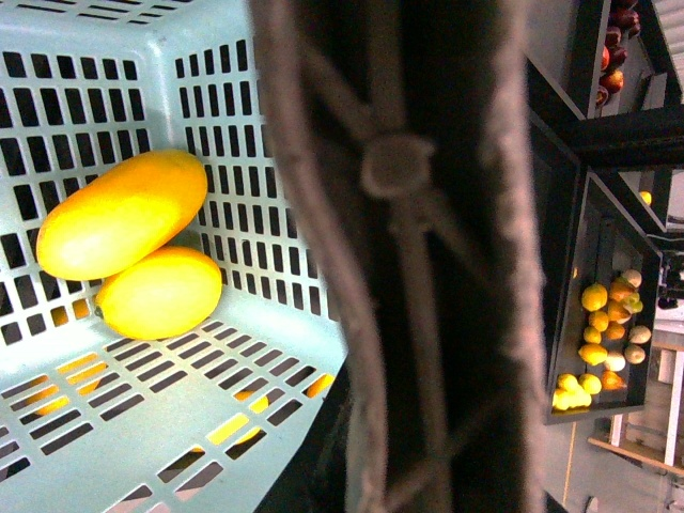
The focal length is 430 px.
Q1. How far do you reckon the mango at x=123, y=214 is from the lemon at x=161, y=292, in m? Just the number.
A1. 0.06

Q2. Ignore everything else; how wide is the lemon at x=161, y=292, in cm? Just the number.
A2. 8

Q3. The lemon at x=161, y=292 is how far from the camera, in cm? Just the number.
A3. 28

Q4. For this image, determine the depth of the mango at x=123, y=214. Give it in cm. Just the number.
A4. 25

